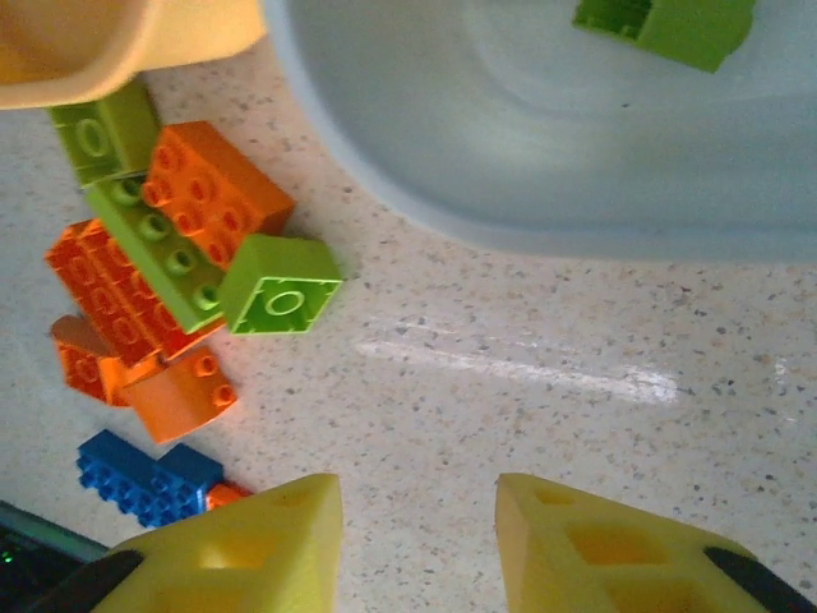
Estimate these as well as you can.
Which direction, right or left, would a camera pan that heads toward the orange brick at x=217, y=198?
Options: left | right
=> left
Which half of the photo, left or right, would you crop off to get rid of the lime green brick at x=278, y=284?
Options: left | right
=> left
